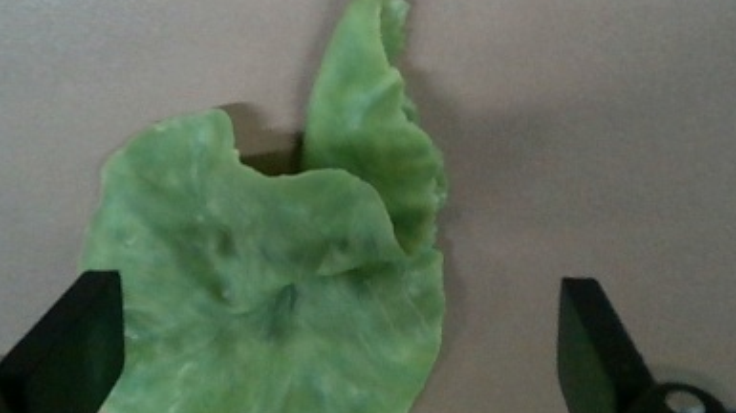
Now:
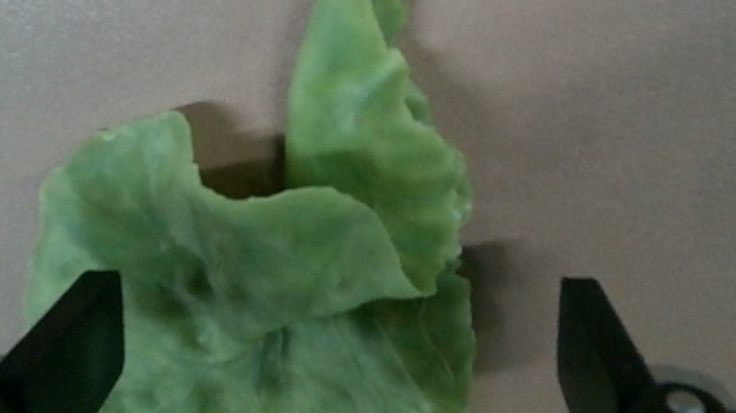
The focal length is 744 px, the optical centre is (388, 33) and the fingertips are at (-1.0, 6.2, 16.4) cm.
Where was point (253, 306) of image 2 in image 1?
[273, 265]
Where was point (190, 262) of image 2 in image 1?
[221, 231]
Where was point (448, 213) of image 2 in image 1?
[428, 197]
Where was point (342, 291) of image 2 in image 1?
[346, 255]
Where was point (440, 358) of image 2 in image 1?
[417, 314]
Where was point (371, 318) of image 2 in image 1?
[363, 279]
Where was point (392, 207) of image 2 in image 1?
[385, 189]
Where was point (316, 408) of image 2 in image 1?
[314, 355]
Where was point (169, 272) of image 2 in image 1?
[203, 238]
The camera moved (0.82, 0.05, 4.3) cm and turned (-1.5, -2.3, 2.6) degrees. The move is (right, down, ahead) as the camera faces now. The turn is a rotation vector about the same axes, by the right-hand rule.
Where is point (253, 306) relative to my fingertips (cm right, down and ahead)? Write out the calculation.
Match in image 1: (273, 265)
Lens distortion: small
Corrected for the turn = (273, 265) rotated by (1.5, 2.3, -2.6) degrees = (314, 247)
Shift in x = 314 - 253 = 61 px
Pixels from centre = 314 - 388 = -74 px
Depth = (focal length * move right - pixels from centre * move ahead) / shift = (744 * 0.82 - (-74) * 4.3) / 61 = (610.08 - (-318.2)) / 61 = 928.28 / 61 = 15.2 cm
Right of the camera = (x - centre x) * depth / focal length = (253 - 388) * 15.2 / 744 = -2.8 cm
Down from the camera = (y - centre y) * depth / focal length = (306 - 33) * 15.2 / 744 = 5.6 cm
Offset = (right, down, depth) - fingertips = (-2.8, 5.6, 15.2) - (-1.0, 6.2, 16.4) = (-1.8, -0.6, -1.2) cm
If I closed now, would that point be between the fingertips? yes
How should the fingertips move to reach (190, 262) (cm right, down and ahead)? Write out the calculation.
Match in image 1: (221, 231)
Lens distortion: small
Corrected for the turn = (221, 231) rotated by (1.5, 2.3, -2.6) degrees = (262, 215)
Shift in x = 262 - 190 = 72 px
Pixels from centre = 262 - 388 = -126 px
Depth = (focal length * move right - pixels from centre * move ahead) / shift = (744 * 0.82 - (-126) * 4.3) / 72 = (610.08 - (-541.8)) / 72 = 1151.88 / 72 = 16.0 cm
Right of the camera = (x - centre x) * depth / focal length = (190 - 388) * 16.0 / 744 = -4.3 cm
Down from the camera = (y - centre y) * depth / focal length = (262 - 33) * 16.0 / 744 = 4.9 cm
Offset = (right, down, depth) - fingertips = (-4.3, 4.9, 16.0) - (-1.0, 6.2, 16.4) = (-3.3, -1.3, -0.4) cm
If I closed now, would that point be between the fingertips? maybe
